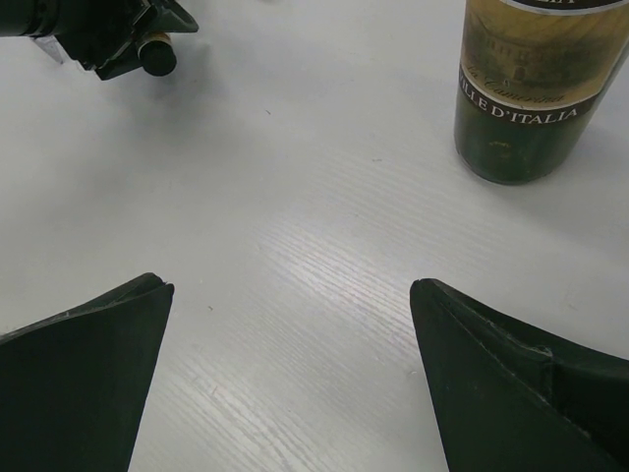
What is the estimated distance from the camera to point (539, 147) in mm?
242

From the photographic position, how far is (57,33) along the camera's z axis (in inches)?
11.42

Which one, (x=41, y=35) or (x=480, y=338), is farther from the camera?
(x=41, y=35)

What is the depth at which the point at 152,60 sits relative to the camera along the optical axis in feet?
1.140

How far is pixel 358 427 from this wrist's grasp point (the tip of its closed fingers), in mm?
148

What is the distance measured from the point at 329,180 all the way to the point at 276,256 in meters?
0.070

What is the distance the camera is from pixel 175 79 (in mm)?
401

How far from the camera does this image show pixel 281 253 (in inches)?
12.15

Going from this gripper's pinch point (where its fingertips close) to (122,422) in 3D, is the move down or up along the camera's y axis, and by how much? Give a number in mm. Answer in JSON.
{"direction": "down", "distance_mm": 30}

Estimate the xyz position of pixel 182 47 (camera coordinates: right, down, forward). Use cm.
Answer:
(-13.2, -18.8, 41.5)

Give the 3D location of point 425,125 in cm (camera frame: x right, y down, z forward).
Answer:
(8.2, -8.2, 31.9)

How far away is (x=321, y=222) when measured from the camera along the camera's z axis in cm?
31.0

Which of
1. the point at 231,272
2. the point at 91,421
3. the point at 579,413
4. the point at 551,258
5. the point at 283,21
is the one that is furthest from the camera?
the point at 283,21

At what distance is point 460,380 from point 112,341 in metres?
0.088

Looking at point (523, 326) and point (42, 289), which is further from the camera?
point (42, 289)

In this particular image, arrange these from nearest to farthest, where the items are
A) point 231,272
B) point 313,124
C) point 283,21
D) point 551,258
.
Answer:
point 551,258 < point 231,272 < point 313,124 < point 283,21

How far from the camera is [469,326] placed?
10.6 cm

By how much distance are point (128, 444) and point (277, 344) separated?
0.578 feet

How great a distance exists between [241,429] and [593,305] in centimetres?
22.5

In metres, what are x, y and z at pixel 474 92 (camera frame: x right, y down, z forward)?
(0.084, -0.076, 0.227)

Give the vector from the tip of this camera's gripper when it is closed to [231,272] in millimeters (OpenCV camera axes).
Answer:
(-52, 10, 163)

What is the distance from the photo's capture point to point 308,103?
1.155ft

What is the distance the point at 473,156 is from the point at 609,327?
0.126 metres

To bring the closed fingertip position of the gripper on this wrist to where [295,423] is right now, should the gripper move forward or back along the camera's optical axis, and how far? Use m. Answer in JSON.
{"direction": "forward", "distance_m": 0.115}

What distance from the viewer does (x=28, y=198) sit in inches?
15.41

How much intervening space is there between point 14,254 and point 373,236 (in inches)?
12.69

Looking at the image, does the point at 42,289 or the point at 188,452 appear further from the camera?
the point at 42,289
